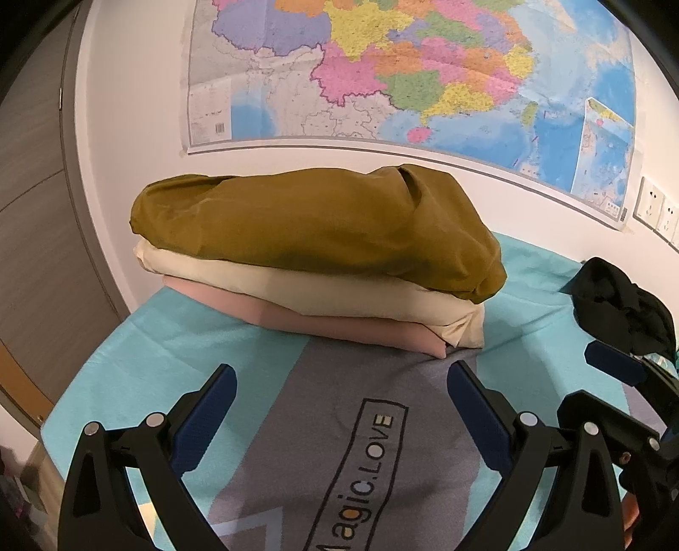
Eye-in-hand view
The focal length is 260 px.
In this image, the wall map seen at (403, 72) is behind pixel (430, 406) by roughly 0.084 meters.
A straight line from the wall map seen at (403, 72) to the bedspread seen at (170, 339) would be 0.474 meters long.
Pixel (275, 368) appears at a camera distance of 0.222 meters.
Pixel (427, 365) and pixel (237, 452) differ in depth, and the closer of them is pixel (237, 452).
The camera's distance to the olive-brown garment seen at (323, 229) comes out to 0.211 meters.
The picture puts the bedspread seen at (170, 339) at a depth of 0.234 meters.
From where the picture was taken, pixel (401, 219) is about 0.208 meters away.
